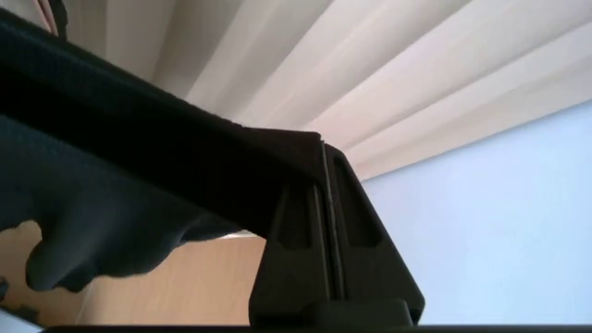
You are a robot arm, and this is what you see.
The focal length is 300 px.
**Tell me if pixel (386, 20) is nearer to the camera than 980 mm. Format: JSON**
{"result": true}

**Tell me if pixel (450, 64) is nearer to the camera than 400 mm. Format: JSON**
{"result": false}

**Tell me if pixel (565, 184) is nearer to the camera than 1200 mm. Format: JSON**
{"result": true}

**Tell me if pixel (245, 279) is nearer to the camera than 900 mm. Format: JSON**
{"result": false}

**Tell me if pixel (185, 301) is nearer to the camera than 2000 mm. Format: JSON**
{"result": true}

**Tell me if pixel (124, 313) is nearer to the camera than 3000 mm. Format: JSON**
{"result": true}

